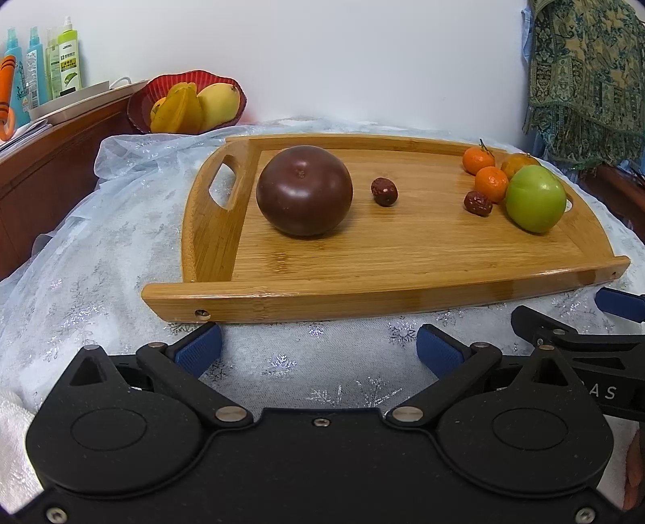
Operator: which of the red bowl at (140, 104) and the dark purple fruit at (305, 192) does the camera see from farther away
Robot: The red bowl
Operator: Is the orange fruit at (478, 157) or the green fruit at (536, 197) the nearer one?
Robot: The green fruit
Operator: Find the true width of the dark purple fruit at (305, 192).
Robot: 62 millimetres
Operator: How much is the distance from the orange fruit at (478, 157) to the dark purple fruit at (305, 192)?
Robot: 231 millimetres
